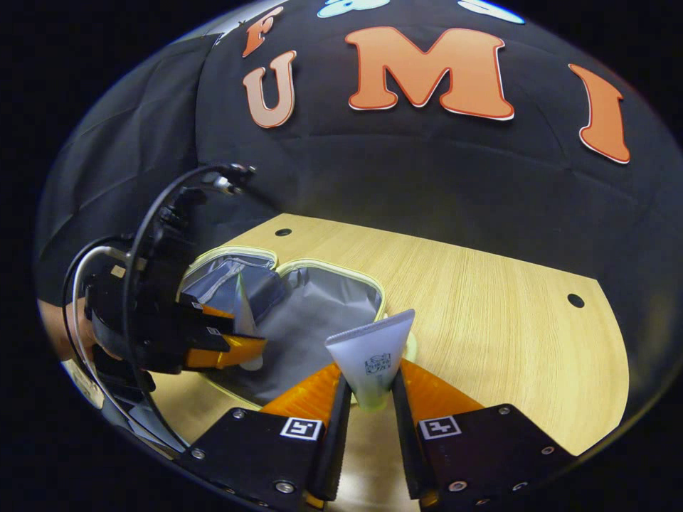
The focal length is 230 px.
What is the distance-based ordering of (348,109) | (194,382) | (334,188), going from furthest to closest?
(334,188)
(348,109)
(194,382)

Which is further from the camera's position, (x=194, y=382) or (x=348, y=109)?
(x=348, y=109)

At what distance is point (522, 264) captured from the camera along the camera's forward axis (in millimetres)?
458

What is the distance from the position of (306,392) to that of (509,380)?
0.33 meters

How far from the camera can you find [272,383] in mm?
265

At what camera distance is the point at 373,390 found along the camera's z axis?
4.32 inches

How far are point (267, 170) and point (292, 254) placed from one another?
0.37 meters

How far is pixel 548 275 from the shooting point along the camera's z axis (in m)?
0.41

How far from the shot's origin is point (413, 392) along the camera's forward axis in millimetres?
91

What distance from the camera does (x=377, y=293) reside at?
0.35 metres

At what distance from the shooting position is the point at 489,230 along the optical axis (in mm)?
474

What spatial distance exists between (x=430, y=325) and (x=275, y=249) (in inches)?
17.51

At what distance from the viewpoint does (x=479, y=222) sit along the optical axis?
47.5cm

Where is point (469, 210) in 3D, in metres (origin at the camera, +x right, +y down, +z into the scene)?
(0.301, -0.126, 0.473)

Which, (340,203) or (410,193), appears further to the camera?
(340,203)

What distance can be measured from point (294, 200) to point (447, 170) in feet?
1.61

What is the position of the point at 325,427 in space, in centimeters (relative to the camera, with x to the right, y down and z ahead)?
(-0.9, 7.7, 6.7)

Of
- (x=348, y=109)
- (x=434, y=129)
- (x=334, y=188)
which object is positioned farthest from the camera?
(x=334, y=188)

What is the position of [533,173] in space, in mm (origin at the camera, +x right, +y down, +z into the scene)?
(396, -206, 325)

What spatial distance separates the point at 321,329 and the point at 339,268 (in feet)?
0.40

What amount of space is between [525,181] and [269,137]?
71.8cm

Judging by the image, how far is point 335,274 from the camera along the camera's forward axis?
398mm

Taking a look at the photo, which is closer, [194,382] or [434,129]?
[194,382]
